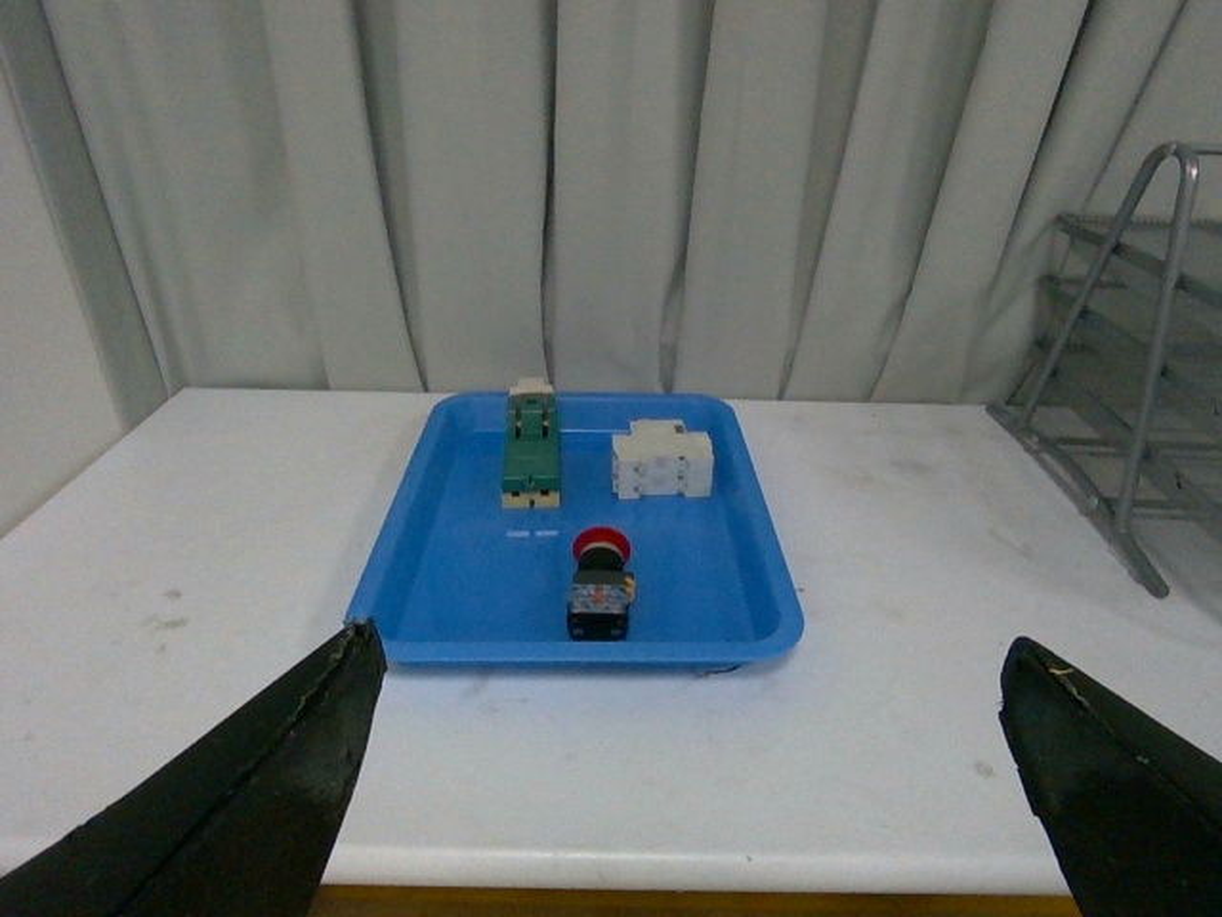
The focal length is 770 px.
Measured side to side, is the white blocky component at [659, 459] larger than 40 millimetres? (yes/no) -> yes
